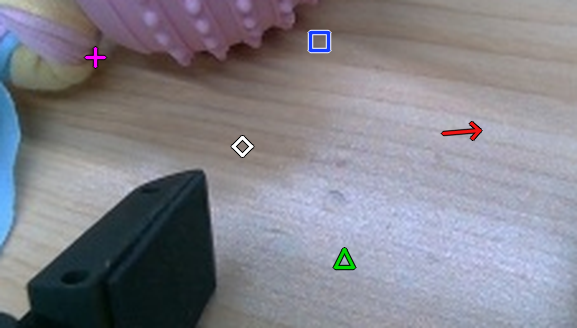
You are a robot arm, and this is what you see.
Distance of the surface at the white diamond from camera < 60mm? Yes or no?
No.

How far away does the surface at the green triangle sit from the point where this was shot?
103mm.

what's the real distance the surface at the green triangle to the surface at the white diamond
33mm.

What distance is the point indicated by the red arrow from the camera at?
112mm.

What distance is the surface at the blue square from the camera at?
130mm.

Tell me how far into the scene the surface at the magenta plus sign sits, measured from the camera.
121mm.

